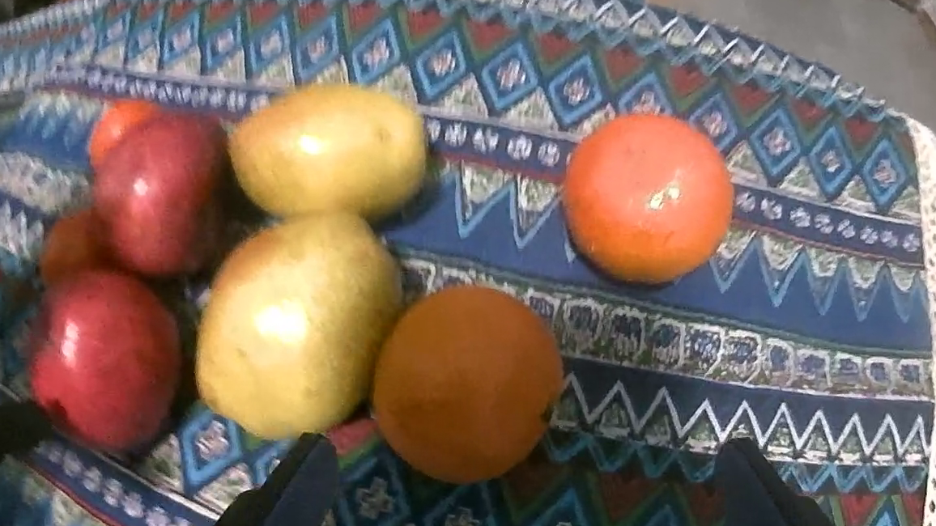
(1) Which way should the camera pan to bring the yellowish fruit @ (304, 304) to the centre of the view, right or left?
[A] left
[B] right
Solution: [A] left
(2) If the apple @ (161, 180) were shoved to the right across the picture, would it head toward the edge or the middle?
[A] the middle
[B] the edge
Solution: [A] the middle
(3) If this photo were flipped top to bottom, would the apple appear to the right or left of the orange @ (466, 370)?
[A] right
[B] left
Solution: [B] left
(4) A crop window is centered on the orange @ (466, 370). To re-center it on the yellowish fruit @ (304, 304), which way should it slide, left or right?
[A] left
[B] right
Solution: [A] left
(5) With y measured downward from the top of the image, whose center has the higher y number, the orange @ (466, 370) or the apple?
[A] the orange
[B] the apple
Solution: [A] the orange
